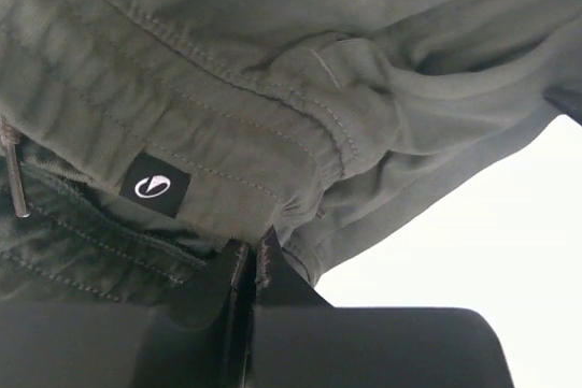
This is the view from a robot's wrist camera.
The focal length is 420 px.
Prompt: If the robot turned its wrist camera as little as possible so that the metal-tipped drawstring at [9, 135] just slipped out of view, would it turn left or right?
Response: Right.

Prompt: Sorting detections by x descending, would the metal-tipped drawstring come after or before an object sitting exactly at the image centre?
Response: After.

